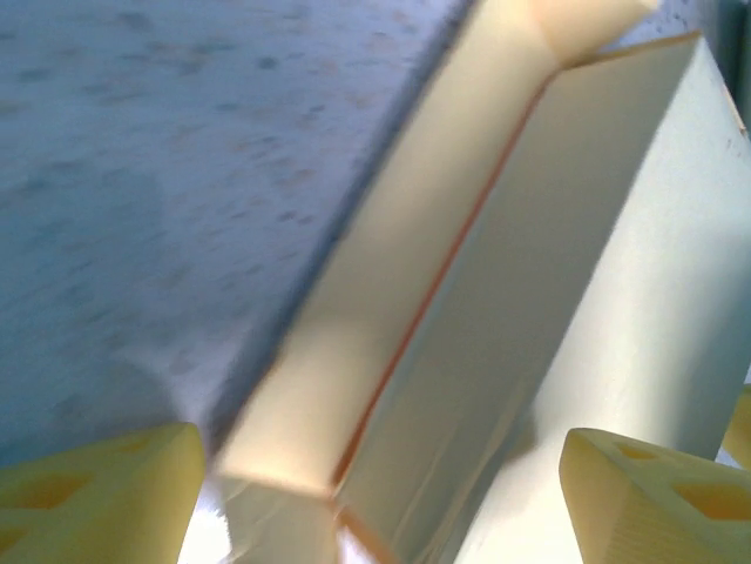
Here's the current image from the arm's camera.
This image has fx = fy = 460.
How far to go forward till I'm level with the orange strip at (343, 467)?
1.8 cm forward.
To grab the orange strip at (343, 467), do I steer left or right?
left
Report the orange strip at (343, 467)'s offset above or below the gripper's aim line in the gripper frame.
2.6 cm down.
